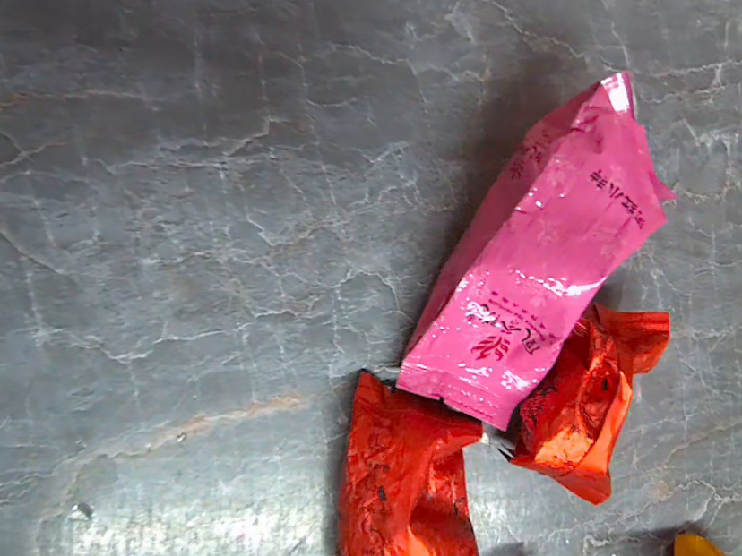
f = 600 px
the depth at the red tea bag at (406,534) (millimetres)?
The depth is 214 millimetres.
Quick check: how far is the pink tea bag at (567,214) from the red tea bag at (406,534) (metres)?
Around 0.121 metres, point to point.
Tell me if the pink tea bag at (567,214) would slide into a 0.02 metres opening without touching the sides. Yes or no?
No
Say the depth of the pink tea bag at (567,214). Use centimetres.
Maybe 21.3 centimetres.
